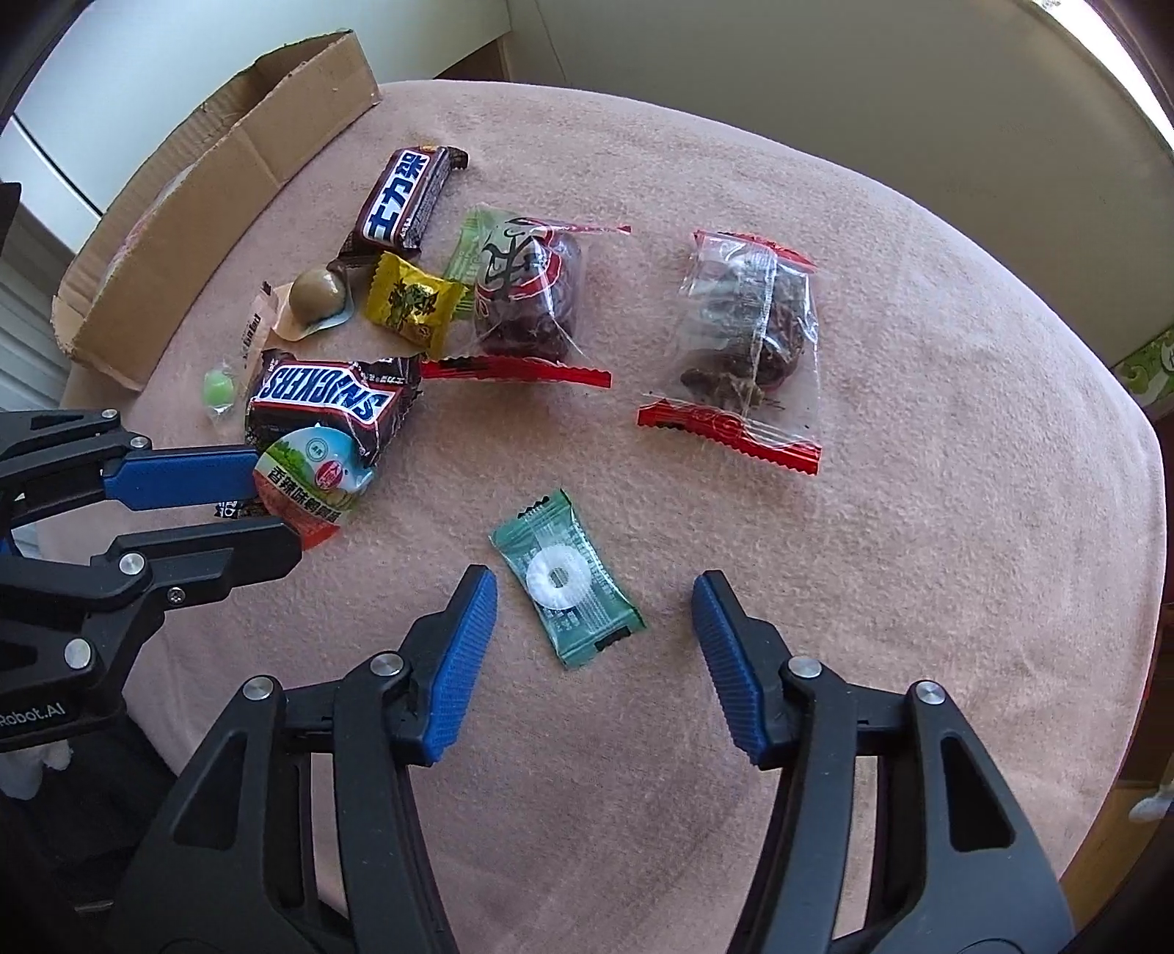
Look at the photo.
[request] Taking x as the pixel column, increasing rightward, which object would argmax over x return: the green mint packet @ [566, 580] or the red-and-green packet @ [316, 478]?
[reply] the green mint packet
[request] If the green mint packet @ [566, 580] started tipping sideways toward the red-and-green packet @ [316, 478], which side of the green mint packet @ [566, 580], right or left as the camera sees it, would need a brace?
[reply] left
